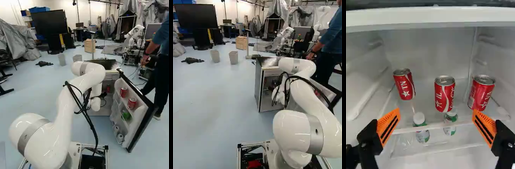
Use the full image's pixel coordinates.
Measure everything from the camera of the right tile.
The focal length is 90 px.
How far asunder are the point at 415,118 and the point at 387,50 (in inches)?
11.76

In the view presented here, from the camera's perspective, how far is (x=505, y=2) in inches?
4.66

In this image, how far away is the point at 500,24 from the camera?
5.67 inches

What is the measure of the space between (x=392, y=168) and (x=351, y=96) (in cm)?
32.6

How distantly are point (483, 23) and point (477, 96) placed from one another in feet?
0.573

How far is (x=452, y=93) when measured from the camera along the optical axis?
0.243 metres

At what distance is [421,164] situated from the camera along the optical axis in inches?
18.00

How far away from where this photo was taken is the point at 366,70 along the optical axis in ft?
0.858

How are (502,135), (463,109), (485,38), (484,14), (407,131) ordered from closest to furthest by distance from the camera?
(502,135) < (484,14) < (407,131) < (485,38) < (463,109)

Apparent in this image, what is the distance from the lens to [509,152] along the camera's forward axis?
0.082 m

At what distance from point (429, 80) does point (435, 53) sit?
132mm

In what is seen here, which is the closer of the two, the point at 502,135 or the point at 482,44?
the point at 502,135

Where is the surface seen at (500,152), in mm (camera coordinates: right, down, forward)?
(76, 74, 86)

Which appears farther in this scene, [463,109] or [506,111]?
[463,109]

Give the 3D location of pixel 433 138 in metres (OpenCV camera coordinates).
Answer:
(0.013, 0.234, 0.379)

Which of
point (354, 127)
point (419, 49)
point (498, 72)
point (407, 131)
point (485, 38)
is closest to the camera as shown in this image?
point (354, 127)

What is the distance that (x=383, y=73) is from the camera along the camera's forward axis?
348mm

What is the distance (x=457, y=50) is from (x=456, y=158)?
22.37 inches

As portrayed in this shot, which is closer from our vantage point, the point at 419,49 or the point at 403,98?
the point at 403,98

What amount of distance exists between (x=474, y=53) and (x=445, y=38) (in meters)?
0.147

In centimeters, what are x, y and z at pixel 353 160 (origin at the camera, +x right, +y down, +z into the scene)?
(-8.9, 8.7, 10.2)

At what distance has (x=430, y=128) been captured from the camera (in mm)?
238

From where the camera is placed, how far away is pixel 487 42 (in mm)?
320
